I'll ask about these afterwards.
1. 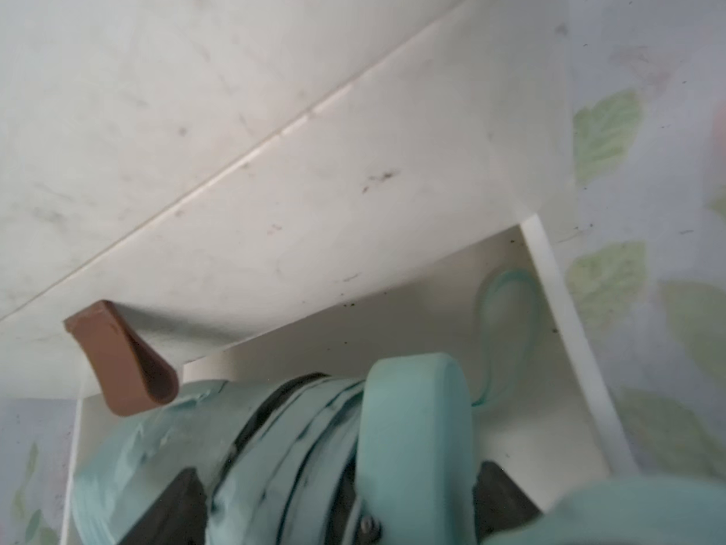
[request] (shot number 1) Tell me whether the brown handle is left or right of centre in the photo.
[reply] left
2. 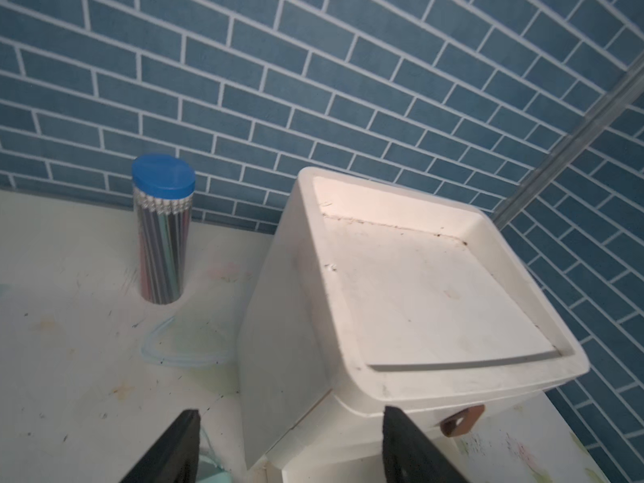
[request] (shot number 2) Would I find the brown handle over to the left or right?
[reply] right
